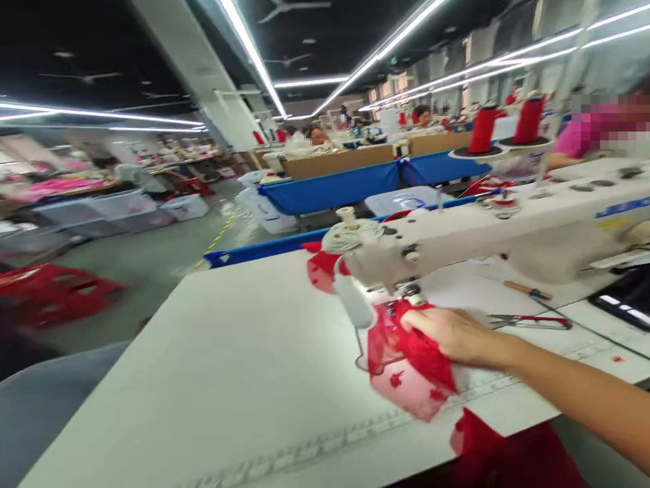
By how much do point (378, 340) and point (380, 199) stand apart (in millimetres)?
1041

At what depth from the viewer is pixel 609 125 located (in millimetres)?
699

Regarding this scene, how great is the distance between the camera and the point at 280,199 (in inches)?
65.07

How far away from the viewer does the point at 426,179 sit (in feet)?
5.689

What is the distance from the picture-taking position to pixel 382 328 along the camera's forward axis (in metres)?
0.334

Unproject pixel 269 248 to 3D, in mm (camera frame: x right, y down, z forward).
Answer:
(-159, 17, 746)

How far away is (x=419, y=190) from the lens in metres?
1.222

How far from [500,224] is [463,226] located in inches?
1.79

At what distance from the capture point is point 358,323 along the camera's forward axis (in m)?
0.209

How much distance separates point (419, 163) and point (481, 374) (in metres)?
1.878

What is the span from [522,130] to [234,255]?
89.9 cm

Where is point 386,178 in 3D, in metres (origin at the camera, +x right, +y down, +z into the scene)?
(0.478, -0.690, 1.629)

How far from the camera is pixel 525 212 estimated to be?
7.64 inches

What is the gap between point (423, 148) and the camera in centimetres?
152.6

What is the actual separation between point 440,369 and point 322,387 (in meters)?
0.160

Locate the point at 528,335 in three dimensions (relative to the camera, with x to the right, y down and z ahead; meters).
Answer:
(0.281, 0.173, 0.238)

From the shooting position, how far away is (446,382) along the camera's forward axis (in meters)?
0.228
